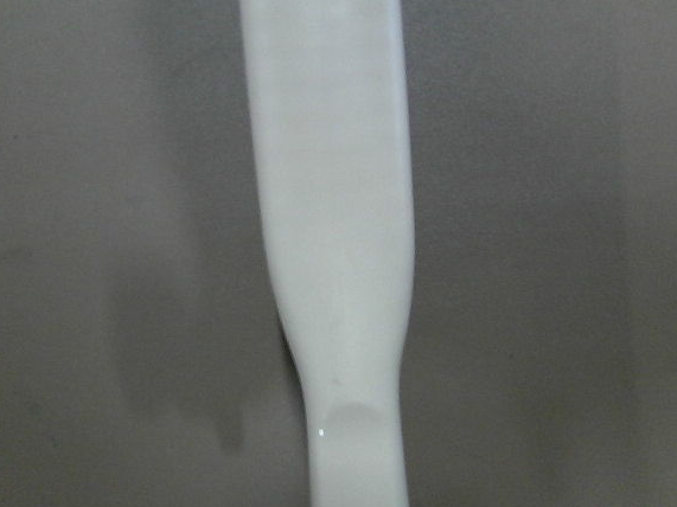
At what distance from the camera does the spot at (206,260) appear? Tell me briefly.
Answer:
It's about 19.7 cm away.
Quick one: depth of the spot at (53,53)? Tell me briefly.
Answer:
Estimated at 19.4 cm.
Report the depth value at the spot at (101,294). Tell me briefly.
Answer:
Close to 19.9 cm.
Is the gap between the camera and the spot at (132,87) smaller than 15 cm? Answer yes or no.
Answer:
No
